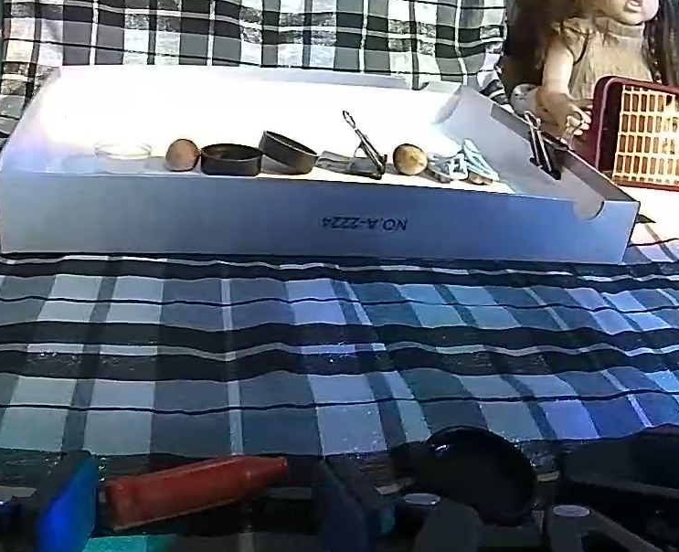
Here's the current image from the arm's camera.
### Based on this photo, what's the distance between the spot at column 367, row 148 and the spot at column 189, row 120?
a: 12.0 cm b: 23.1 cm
a

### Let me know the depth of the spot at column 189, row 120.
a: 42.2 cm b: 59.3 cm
a

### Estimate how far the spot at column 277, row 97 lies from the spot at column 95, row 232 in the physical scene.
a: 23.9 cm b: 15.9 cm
a

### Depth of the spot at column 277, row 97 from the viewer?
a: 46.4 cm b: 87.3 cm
a

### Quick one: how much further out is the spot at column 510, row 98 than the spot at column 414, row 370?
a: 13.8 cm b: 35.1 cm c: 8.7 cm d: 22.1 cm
b

